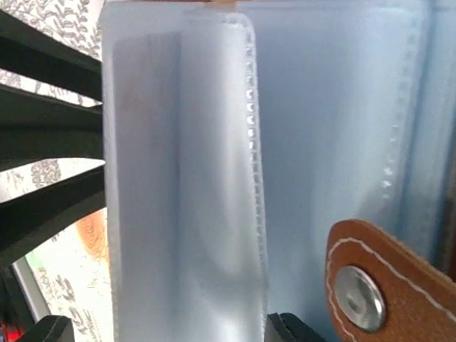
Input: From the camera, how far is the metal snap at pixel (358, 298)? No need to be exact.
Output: Approximately 0.07 meters
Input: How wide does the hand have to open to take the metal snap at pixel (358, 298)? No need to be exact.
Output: Approximately 0.01 meters
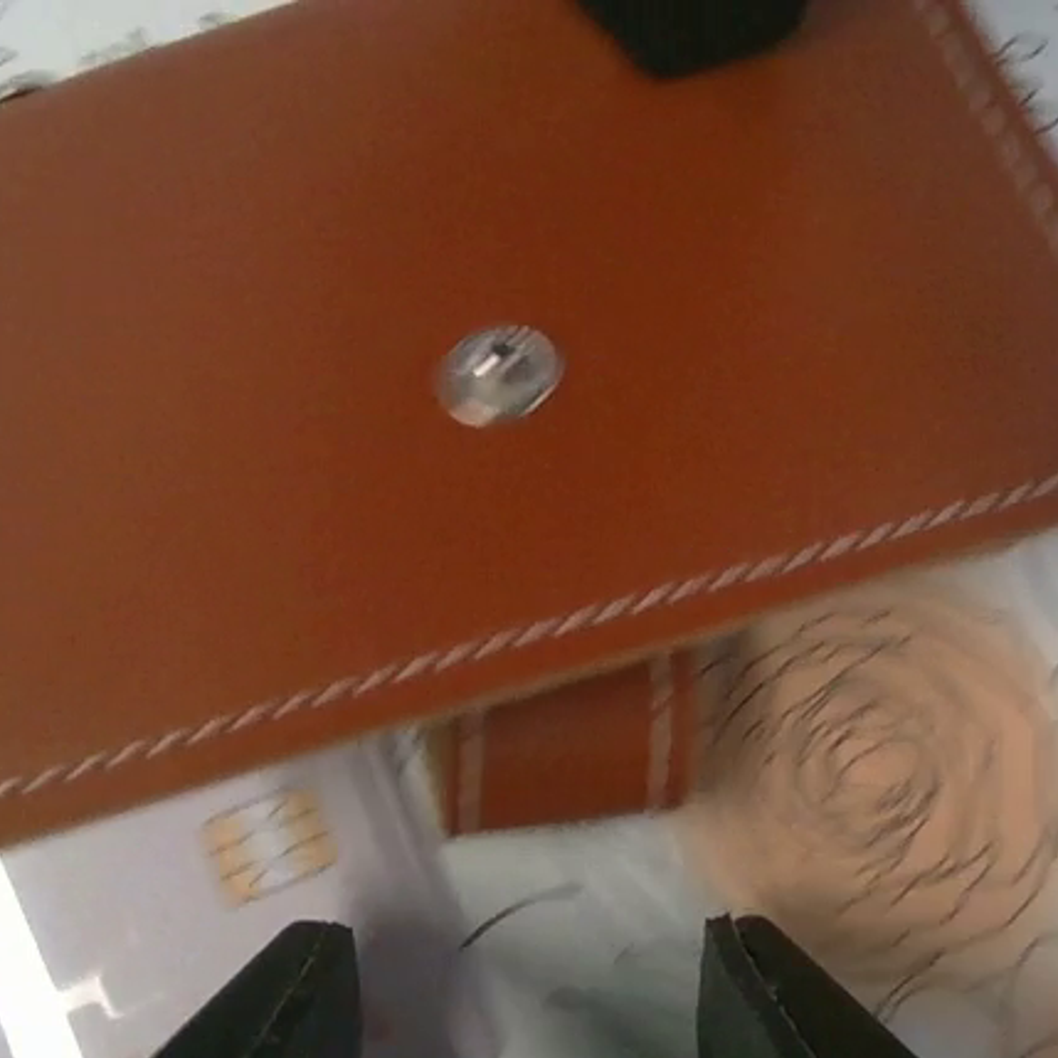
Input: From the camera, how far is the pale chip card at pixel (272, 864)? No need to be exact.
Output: Approximately 0.10 meters
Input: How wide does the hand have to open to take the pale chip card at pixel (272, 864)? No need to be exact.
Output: Approximately 0.01 meters
